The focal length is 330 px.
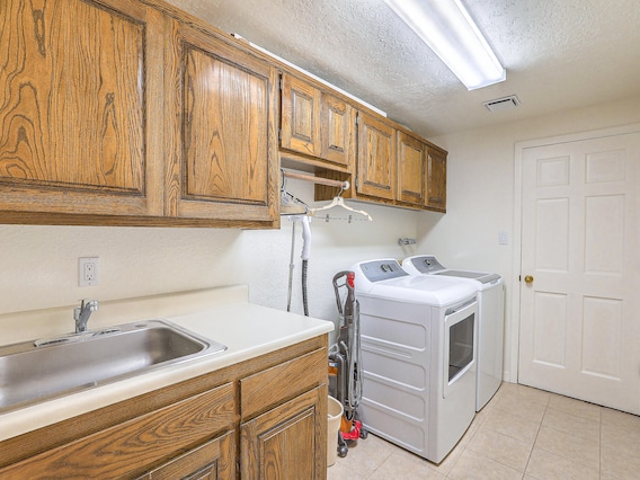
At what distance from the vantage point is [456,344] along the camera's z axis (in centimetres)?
216

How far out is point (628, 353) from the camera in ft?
8.18

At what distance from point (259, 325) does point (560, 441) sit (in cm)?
219

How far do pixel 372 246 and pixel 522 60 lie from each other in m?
1.63

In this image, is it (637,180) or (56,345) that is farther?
(637,180)

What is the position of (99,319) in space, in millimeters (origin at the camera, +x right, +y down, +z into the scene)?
(-880, 317, 1283)

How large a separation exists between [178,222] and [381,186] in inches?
57.5

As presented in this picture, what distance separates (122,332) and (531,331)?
10.2 ft

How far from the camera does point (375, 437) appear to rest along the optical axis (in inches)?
85.7

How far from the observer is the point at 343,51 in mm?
1773

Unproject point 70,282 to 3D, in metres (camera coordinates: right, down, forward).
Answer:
(-0.98, 0.17, 1.26)

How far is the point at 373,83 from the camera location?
2.17m

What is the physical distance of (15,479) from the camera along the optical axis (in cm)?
68

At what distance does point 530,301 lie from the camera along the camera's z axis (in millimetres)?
2890

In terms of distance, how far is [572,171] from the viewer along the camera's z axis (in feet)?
8.82

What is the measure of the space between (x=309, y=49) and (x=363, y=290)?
1.51 m

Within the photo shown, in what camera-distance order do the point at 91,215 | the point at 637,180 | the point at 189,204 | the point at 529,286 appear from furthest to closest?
the point at 529,286 > the point at 637,180 > the point at 189,204 > the point at 91,215

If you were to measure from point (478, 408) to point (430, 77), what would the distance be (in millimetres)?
2352

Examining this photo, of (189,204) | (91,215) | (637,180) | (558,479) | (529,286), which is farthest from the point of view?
(529,286)

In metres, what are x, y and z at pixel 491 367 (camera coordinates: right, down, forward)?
(1.38, 1.03, 2.66)

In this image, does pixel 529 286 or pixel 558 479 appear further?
pixel 529 286

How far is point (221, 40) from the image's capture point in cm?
130

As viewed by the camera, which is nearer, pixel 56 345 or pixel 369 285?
pixel 56 345
